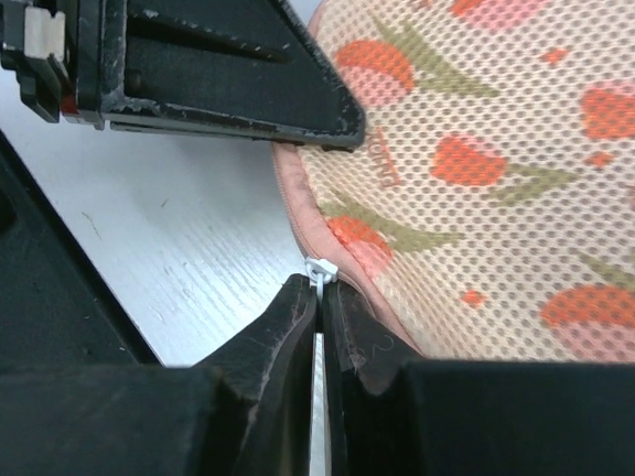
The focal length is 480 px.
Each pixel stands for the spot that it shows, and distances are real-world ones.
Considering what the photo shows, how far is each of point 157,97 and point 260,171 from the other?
0.08 metres

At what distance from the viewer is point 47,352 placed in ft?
0.69

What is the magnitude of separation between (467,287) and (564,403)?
0.342 feet

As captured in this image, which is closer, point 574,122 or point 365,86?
point 574,122

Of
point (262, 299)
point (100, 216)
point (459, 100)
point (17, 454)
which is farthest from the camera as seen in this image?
point (100, 216)

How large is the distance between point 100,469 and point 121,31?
10.7 cm

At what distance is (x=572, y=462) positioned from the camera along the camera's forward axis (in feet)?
0.10

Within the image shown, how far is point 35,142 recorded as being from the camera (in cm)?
23.4

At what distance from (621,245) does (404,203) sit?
0.06 meters

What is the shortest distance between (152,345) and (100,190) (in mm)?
76

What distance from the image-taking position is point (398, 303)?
133 mm

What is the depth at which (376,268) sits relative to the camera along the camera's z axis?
0.14 m

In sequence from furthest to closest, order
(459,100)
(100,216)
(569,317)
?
(100,216)
(459,100)
(569,317)

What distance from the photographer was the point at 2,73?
0.25 metres

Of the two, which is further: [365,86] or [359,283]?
[365,86]

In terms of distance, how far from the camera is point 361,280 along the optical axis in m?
0.13

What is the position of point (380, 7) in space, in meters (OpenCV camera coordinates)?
(0.021, -0.078, 0.159)

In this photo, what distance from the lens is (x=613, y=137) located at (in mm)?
130

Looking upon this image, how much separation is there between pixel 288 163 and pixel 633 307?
0.341ft

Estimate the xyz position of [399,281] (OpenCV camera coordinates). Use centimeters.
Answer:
(2.3, 1.2, 13.5)

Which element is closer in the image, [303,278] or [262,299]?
[303,278]

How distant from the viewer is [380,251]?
139 millimetres

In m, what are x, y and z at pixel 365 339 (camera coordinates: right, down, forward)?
(0.009, 0.019, 0.092)
